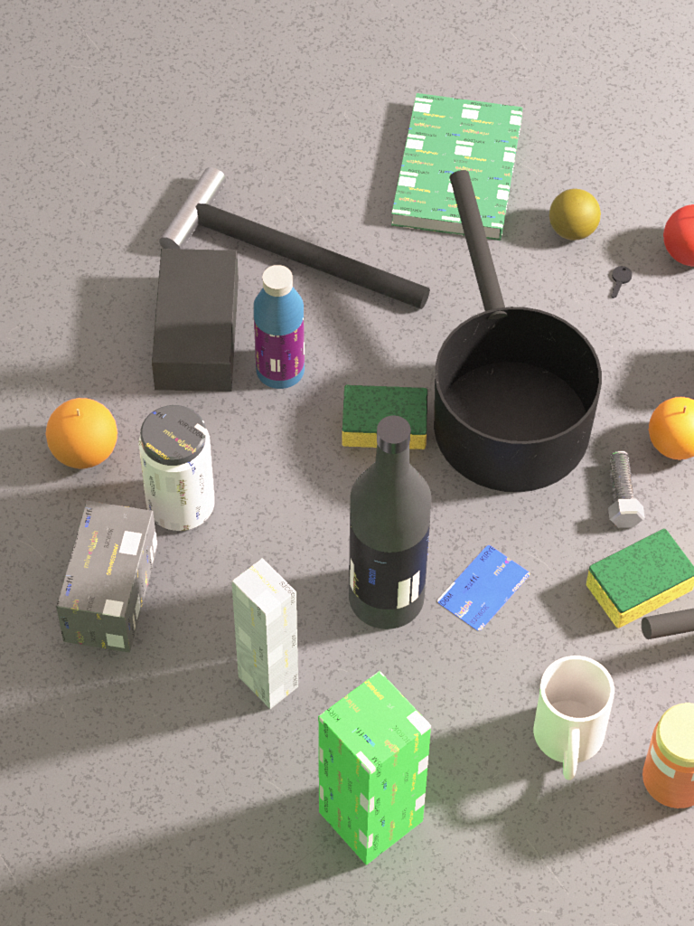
distance the sponge at (379, 406) to the hammer at (280, 243) = 0.25 metres
the pot at (511, 382) / the box at (107, 576) distance = 0.50 metres
dist the point at (307, 66) to the point at (361, 212) = 0.23 metres
depth at the point at (558, 413) = 2.42 metres
greater camera distance (the hammer at (280, 243), the point at (272, 646)) = the hammer at (280, 243)
